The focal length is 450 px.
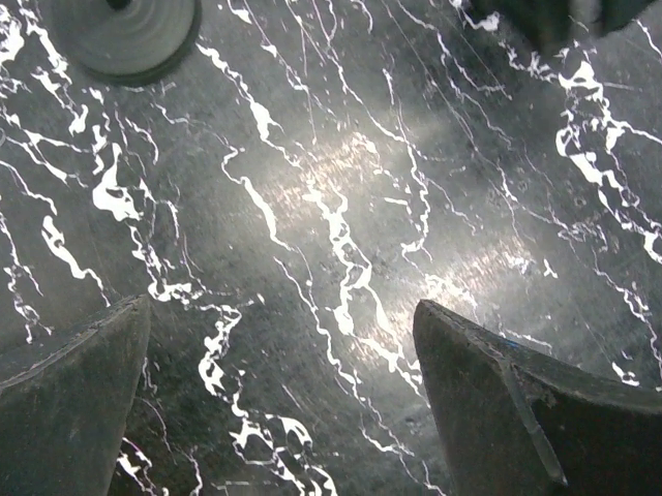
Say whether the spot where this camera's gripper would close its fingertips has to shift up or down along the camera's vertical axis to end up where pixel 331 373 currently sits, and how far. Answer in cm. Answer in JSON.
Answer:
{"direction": "down", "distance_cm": 7.4}

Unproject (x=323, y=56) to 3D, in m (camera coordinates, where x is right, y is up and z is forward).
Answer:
(-0.006, 0.145, 0.339)

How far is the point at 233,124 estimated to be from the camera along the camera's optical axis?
1.081ft

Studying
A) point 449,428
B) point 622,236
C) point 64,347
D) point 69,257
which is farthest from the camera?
point 622,236

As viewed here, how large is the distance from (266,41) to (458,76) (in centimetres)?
14.8

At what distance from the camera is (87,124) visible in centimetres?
31.7

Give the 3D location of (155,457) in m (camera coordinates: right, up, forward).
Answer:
(-0.130, -0.155, 0.316)

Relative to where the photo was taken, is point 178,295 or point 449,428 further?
point 178,295

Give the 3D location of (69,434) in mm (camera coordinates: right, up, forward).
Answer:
(-55, -40, 89)

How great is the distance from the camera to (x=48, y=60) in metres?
0.314

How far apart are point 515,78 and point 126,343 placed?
344 mm

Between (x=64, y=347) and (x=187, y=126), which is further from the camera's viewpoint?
(x=187, y=126)

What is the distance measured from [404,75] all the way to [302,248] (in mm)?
152

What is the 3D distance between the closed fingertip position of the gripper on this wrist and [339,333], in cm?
19.3

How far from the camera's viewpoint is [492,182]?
0.351 meters

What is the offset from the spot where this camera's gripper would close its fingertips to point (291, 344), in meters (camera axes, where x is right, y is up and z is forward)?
(-0.013, -0.053, 0.182)

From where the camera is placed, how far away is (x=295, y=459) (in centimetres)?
32.8

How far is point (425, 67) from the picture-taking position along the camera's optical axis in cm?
34.8

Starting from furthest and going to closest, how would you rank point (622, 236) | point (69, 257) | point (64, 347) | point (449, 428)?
point (622, 236) > point (69, 257) > point (449, 428) > point (64, 347)

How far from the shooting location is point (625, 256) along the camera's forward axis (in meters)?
0.362

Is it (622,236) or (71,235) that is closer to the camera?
(71,235)

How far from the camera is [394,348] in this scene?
0.339 meters

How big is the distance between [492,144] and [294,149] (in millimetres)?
151

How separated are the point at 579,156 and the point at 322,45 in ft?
0.702

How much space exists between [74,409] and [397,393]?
0.914ft

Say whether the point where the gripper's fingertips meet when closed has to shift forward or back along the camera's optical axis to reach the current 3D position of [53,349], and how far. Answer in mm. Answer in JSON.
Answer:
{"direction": "back", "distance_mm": 59}

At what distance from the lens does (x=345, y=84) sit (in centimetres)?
34.0
